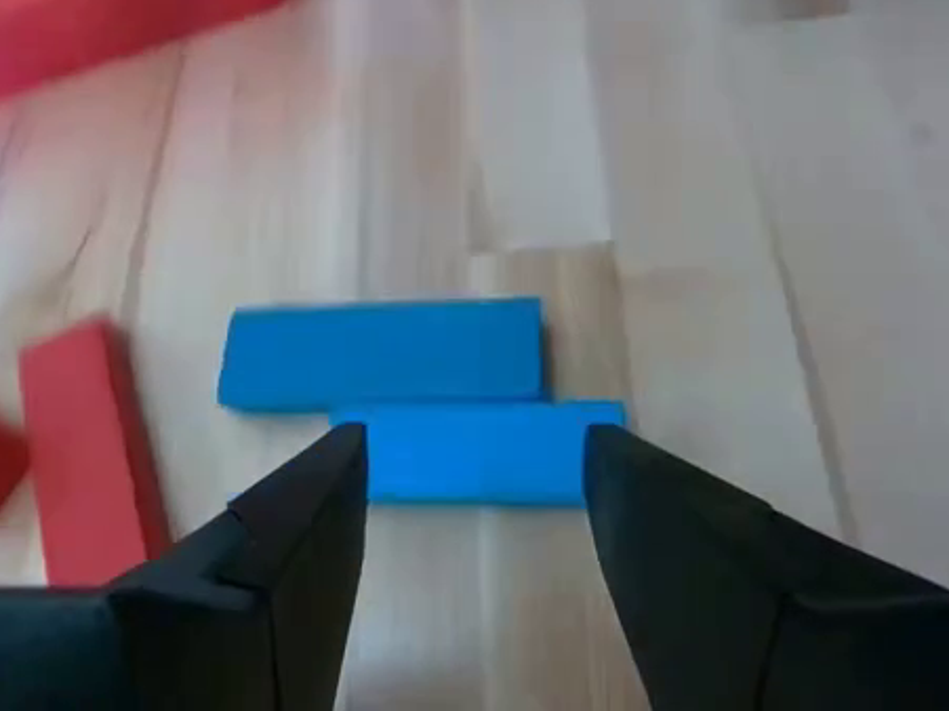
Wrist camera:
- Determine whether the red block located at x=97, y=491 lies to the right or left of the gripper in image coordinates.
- Left
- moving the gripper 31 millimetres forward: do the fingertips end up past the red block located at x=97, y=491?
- No
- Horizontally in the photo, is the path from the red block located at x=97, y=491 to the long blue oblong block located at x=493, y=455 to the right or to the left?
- Right
